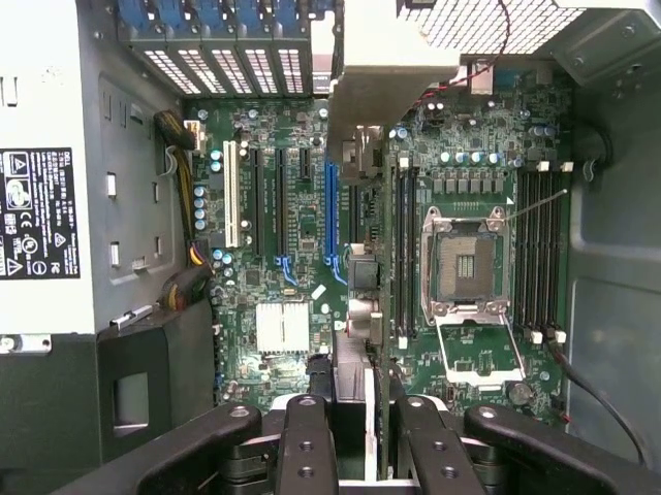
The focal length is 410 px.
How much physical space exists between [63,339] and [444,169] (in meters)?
0.295

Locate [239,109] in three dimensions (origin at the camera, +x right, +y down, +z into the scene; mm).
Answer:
(-75, -119, 338)

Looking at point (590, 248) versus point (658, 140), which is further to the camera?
point (590, 248)

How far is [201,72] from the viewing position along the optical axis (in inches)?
11.01

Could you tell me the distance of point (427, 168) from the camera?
34.4 cm

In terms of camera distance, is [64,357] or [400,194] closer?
[64,357]

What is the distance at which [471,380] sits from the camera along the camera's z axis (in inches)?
12.09

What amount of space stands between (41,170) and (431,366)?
313mm

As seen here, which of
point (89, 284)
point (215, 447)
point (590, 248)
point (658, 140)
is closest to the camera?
point (215, 447)

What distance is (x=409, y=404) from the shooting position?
0.358ft

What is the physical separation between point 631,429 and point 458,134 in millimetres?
254

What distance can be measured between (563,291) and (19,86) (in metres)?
0.405

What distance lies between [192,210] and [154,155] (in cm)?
6.5

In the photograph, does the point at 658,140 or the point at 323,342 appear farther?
the point at 323,342

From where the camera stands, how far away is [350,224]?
344 mm

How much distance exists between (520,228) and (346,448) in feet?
0.960

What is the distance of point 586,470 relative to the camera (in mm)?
78

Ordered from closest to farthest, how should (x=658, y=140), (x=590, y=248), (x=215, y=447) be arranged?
1. (x=215, y=447)
2. (x=658, y=140)
3. (x=590, y=248)

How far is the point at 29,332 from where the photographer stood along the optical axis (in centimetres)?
20.2

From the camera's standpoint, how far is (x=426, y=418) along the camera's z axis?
3.92 inches

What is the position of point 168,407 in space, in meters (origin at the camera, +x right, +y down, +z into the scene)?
(-0.095, 0.092, 0.238)

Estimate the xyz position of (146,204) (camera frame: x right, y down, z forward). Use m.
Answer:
(-0.122, -0.032, 0.270)

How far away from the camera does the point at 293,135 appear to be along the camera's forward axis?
1.116 ft
